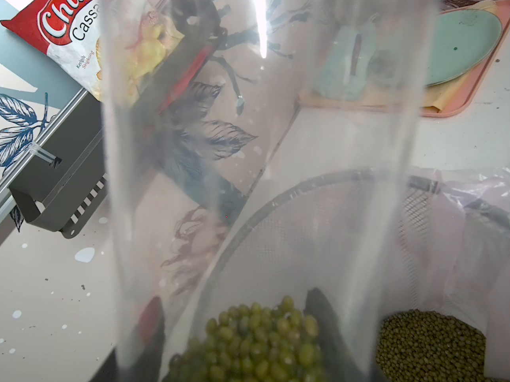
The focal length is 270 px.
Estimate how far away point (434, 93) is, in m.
0.481
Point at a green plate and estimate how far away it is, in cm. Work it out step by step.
Position in the image: (469, 30)
Edges: (433, 44), (489, 53)
Apparent size = √((489 − 433)² + (53 − 44)²) = 57 px
True size ≈ 10.1 cm
Distance = focal length × true size ÷ apparent size = 270 × 10.1 ÷ 57 = 47.8 cm
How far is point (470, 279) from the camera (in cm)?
17.6
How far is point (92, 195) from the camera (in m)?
0.375
